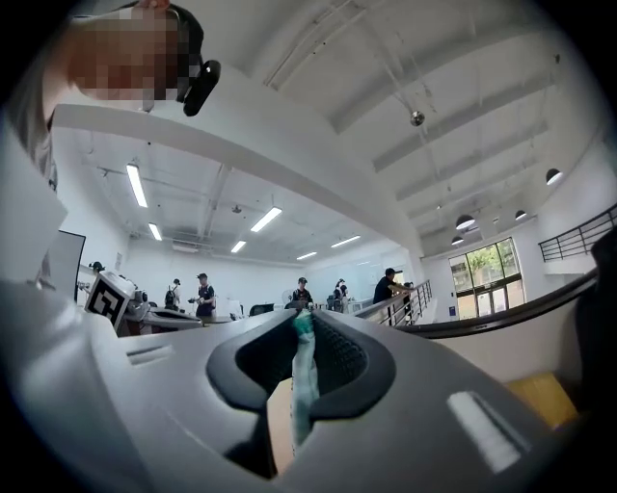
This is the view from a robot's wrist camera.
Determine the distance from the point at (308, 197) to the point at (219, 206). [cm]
About 340.4 centimeters.

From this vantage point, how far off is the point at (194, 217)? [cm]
About 375.6 centimeters.

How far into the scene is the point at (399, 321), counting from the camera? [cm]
About 204.9 centimeters.

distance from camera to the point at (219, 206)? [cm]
About 367.6 centimeters.

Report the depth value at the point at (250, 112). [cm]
About 95.5 centimeters.

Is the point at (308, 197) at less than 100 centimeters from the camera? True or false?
False.

